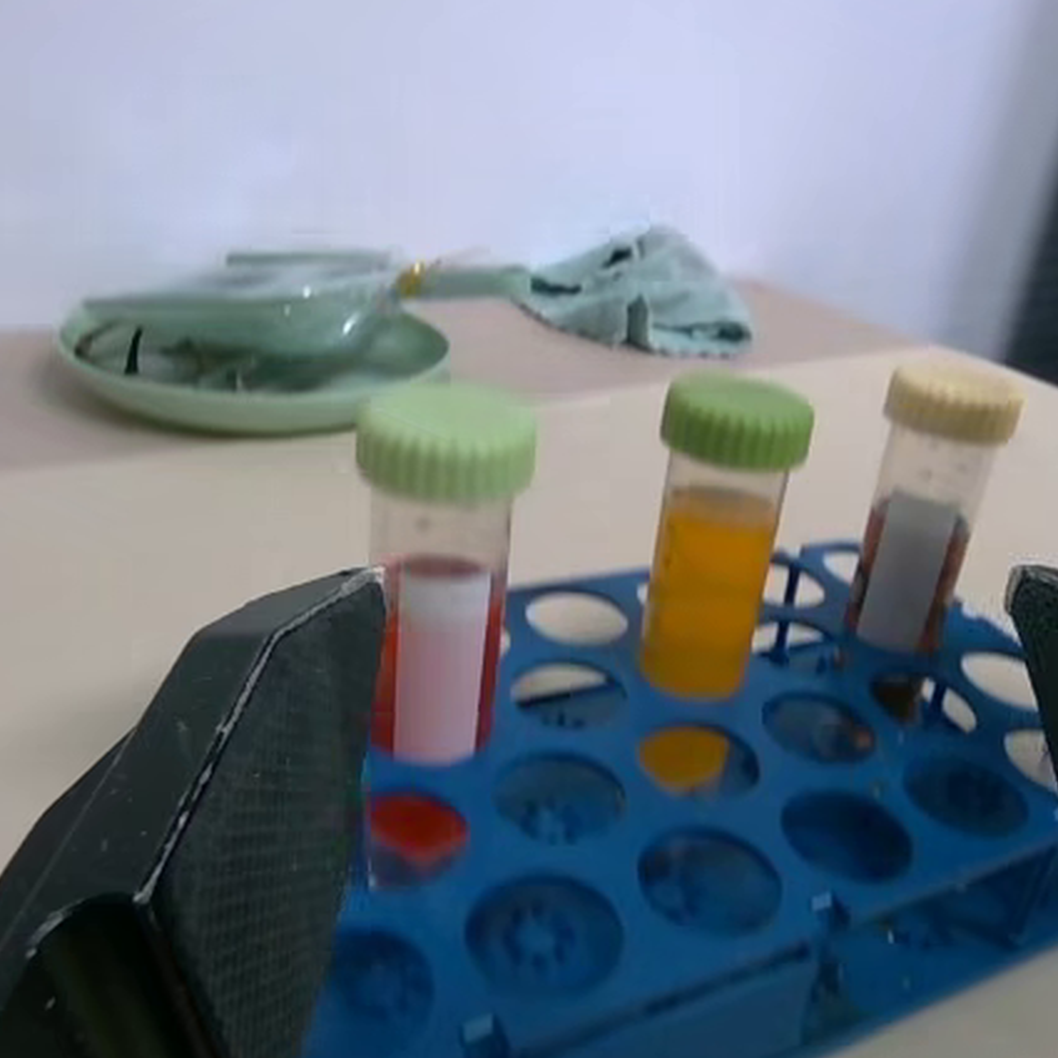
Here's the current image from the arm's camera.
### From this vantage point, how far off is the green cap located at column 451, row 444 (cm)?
Approx. 17.3 centimeters.

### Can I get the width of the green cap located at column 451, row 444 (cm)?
Approx. 3.2 centimeters.

